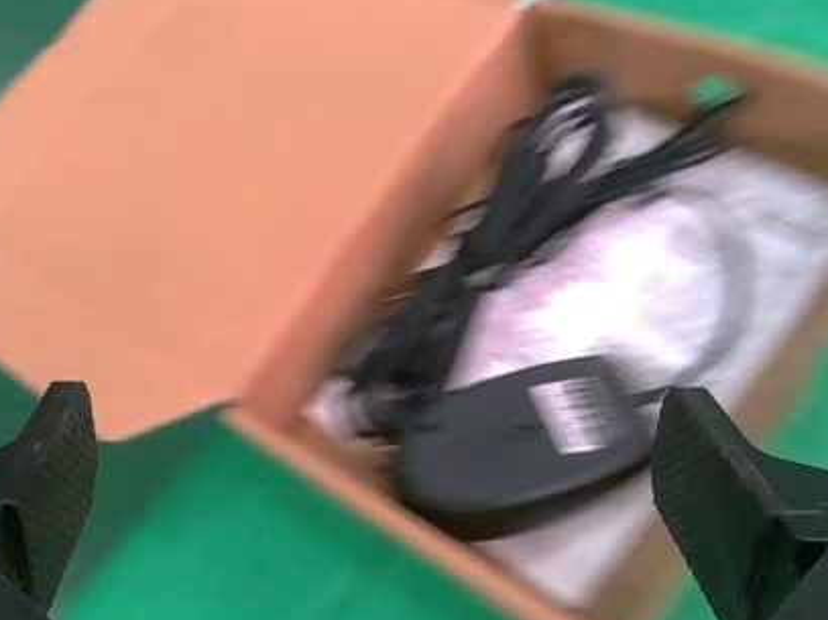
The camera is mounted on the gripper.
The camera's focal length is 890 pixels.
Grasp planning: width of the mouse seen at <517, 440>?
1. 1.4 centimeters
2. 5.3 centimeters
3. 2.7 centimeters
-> 2.
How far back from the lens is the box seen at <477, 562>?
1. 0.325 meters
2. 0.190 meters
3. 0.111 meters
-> 1.
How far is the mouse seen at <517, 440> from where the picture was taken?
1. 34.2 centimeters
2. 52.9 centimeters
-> 1.
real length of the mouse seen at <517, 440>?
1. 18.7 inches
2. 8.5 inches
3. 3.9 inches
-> 3.
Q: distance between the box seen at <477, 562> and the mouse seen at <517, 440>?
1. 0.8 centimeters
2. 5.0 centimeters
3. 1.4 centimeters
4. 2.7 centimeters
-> 2.
